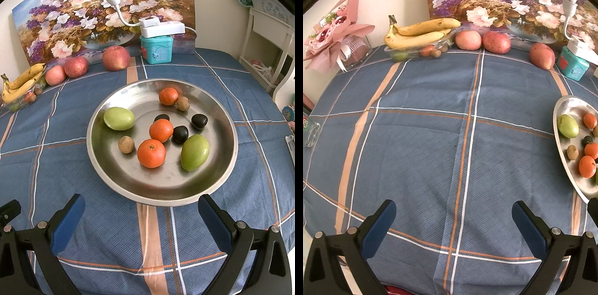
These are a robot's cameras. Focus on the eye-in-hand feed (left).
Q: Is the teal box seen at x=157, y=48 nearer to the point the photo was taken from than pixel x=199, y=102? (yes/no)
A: No
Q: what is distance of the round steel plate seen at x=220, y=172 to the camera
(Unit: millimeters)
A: I'd say 166 millimeters.
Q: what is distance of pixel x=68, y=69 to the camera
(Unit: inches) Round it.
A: I'd estimate 12 inches.
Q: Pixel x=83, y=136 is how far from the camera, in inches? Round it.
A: Looks like 9 inches.
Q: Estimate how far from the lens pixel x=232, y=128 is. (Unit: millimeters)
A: That's 191 millimeters.
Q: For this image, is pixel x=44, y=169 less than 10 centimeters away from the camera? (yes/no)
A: No
